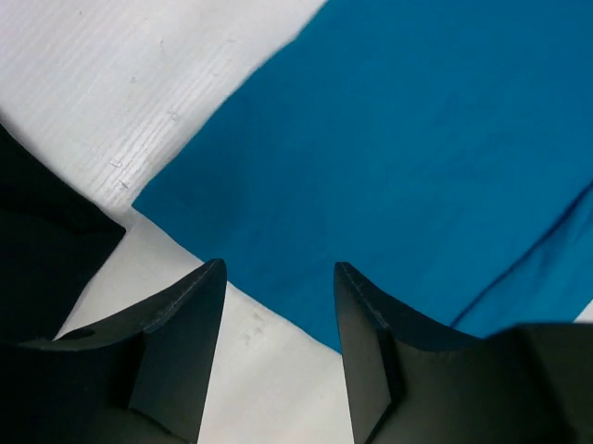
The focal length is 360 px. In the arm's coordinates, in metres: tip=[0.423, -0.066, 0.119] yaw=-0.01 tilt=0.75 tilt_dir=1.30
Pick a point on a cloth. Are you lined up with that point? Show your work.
Cloth: pixel (410, 143)
Spot straight below the gripper: (250, 230)
Gap right in the image ≈ 0.112 m
Gap up in the image ≈ 0.058 m
Image right, in the arm's axes = (cos(yaw), sin(yaw)) = (cos(-0.01), sin(-0.01)) = (1.000, -0.010)
Image up, in the arm's axes = (-sin(yaw), cos(yaw)) = (0.010, 1.000)
Move = gap right * image right + gap up * image up = 0.112 * (1.000, -0.010) + 0.058 * (0.010, 1.000) = (0.113, 0.057) m
Target = tip + move = (0.423, -0.066) + (0.113, 0.057) = (0.536, -0.009) m
Distance to move = sqrt(0.113^2 + 0.057^2) = 0.127 m
Lined up (within 0.02 m)? 0.127 >= 0.02, so no
